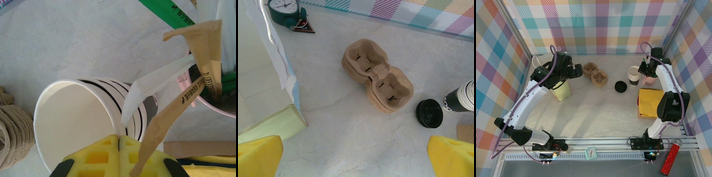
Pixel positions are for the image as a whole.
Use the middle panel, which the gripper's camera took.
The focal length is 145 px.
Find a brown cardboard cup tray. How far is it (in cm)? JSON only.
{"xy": [376, 79], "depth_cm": 37.0}
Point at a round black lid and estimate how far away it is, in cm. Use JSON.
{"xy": [429, 113], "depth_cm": 46.0}
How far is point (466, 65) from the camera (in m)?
0.60
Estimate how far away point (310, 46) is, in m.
0.45
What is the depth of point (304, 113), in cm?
39.2
